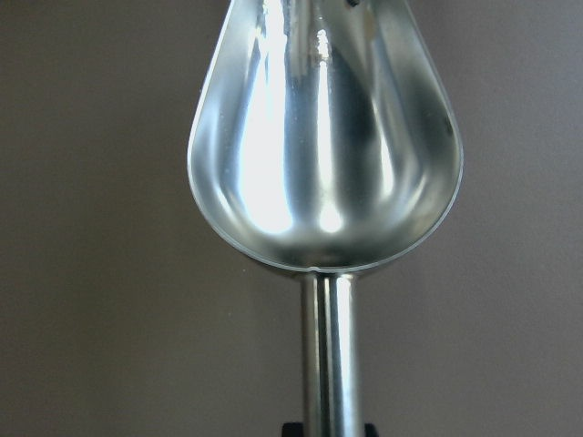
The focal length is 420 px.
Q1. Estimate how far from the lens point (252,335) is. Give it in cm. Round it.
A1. 25 centimeters

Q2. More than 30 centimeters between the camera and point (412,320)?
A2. no

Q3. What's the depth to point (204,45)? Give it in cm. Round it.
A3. 26 centimeters

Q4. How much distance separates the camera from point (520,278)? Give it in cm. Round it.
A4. 24 centimeters

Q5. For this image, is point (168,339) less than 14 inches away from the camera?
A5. yes

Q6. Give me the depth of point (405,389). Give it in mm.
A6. 241 millimeters

